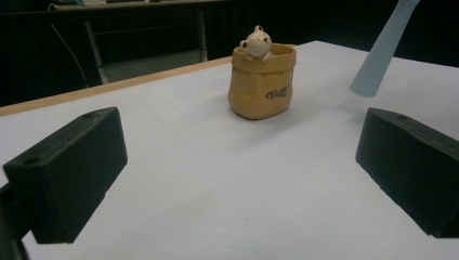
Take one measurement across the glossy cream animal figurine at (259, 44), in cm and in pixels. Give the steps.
True size ≈ 3.2 cm
Edge pixels: (246, 58), (269, 36)
Apparent size = sqrt((269 - 246)^2 + (58 - 36)^2) = 32 px
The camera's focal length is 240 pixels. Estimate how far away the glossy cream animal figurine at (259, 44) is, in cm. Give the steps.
Distance = focal length * true size / apparent size = 240 * 3.2 / 32 = 24.0 cm
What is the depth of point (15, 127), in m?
0.28
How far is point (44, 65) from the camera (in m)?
1.25
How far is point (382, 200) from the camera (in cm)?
18.4
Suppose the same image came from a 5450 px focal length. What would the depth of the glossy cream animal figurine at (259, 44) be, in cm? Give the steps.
Distance = focal length * true size / apparent size = 5450 * 3.2 / 32 = 545.0 cm
